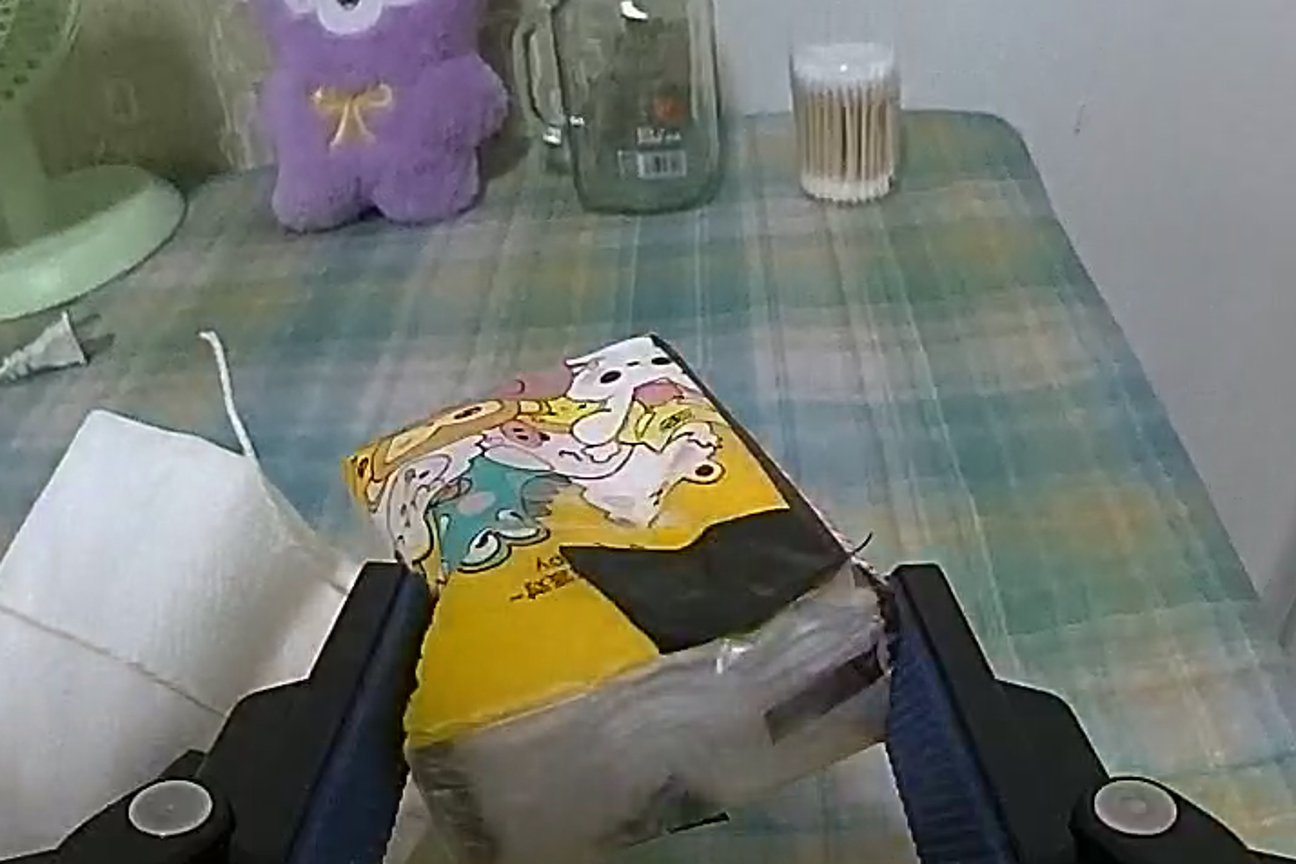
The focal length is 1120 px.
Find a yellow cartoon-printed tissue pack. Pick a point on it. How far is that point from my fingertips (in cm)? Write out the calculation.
Where the fingertips would meet: pixel (659, 619), depth ≈ 12.9 cm
Yellow cartoon-printed tissue pack: pixel (654, 638), depth ≈ 9.9 cm
Ahead = object depth - fingertip depth = 9.9 - 12.9 = -3.0 cm
Right of the fingertips ≈ -0.1 cm
Down from the fingertips ≈ -0.7 cm
Distance = sqrt(ahead^2 + right^2 + down^2) = sqrt((-3.0)^2 + (-0.1)^2 + (-0.7)^2) = 3.1 cm
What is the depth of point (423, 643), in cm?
10.5
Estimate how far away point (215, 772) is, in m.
0.082
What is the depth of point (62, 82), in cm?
67.5
